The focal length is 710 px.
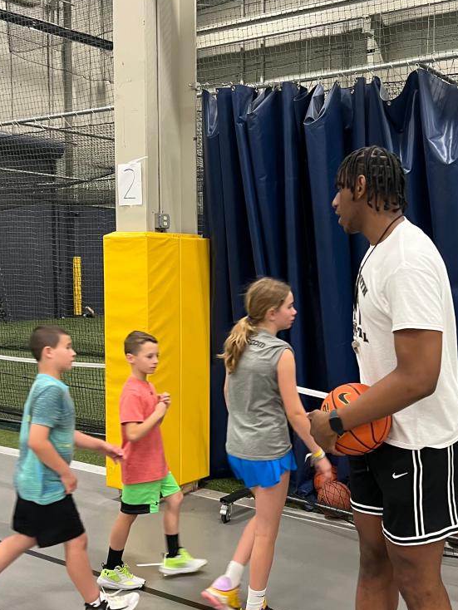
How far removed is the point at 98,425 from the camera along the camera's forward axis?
6.29 metres

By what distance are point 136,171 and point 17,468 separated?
2.06 m

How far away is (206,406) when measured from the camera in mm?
4443

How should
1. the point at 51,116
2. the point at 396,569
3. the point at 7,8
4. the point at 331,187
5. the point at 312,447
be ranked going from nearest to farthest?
the point at 396,569, the point at 312,447, the point at 331,187, the point at 51,116, the point at 7,8

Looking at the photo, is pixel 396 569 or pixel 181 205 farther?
pixel 181 205

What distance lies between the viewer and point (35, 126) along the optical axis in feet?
21.0

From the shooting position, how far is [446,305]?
5.87 feet

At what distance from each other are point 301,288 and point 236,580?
1.84m

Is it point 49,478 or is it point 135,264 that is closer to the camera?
point 49,478

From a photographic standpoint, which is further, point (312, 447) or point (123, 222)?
point (123, 222)

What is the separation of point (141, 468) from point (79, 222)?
14247 millimetres

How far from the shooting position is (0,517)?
4045 millimetres

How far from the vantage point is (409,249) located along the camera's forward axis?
1.73 metres

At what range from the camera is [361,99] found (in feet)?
12.7

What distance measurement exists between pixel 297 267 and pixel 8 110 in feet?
40.4

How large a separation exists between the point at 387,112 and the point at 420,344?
98.2 inches

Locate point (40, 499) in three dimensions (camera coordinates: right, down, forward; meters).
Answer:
(-0.68, 0.70, 2.60)

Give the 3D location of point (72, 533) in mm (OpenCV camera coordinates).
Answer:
(-569, 836, 2632)

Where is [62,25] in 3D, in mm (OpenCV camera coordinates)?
(-3277, -5550, 14744)

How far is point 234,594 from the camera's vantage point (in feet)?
9.19

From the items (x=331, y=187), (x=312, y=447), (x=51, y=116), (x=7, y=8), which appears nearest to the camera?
(x=312, y=447)

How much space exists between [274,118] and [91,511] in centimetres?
249

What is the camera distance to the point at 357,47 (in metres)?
12.9
